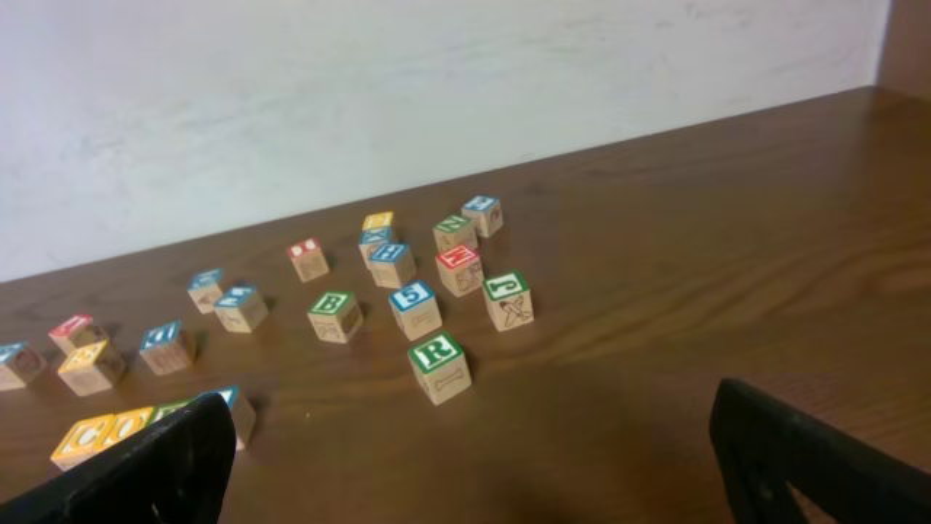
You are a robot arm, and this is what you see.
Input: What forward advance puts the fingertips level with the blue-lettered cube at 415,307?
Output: 240 millimetres
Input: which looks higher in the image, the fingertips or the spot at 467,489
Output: the fingertips
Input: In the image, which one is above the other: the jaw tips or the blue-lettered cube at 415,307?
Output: the blue-lettered cube at 415,307
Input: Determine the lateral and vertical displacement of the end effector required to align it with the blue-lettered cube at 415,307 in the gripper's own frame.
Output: 36 millimetres left; 111 millimetres down
